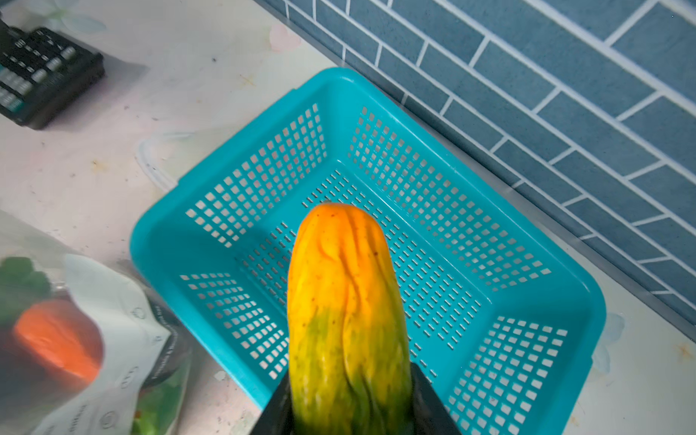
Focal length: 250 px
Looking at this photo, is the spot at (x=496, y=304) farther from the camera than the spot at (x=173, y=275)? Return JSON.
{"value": true}
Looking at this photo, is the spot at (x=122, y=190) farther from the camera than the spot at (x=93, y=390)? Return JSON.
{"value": true}
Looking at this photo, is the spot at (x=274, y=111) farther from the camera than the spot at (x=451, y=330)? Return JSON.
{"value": false}
